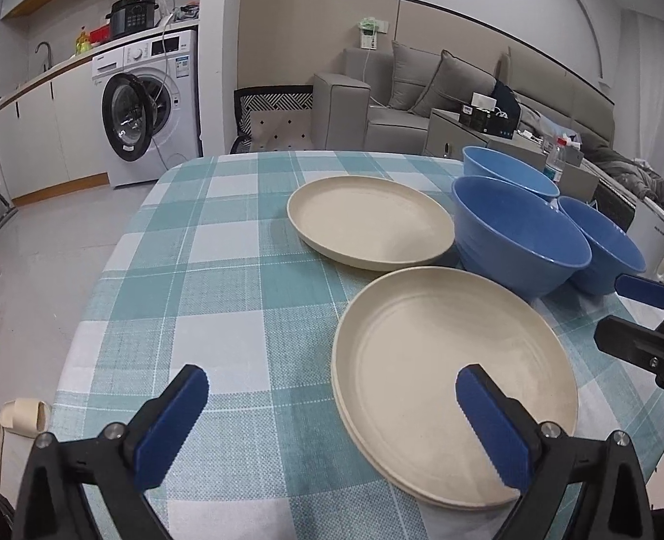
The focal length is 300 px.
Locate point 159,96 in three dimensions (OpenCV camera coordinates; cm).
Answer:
(-87.3, -88.8, 113.2)

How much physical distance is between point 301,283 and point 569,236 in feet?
1.007

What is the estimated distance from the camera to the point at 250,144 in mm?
1881

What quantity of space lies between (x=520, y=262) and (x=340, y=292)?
0.532 ft

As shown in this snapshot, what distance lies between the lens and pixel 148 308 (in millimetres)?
232

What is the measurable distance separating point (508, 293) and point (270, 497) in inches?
9.86

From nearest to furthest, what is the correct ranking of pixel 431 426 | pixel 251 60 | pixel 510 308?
pixel 431 426, pixel 510 308, pixel 251 60

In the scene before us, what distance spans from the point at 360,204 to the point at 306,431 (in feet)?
0.971

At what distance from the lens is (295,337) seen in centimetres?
22.7

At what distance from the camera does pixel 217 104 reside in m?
1.289

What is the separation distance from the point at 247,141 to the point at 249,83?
421 mm

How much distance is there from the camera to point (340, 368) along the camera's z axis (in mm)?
181

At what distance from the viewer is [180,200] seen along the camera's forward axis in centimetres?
38.4

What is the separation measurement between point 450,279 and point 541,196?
21.0 centimetres

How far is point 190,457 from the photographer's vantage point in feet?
0.470

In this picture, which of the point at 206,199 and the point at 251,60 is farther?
the point at 251,60

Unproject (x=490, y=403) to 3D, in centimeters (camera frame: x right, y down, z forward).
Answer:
(5.2, 4.3, 7.9)

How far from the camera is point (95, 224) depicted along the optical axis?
1.128m

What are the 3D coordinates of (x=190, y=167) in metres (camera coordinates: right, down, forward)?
(-0.262, -0.193, 0.484)

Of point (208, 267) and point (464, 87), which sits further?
point (464, 87)

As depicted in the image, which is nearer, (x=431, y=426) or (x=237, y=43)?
(x=431, y=426)

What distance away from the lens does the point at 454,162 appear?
0.615 meters

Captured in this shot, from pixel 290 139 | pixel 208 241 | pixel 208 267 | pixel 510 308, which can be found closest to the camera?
pixel 510 308
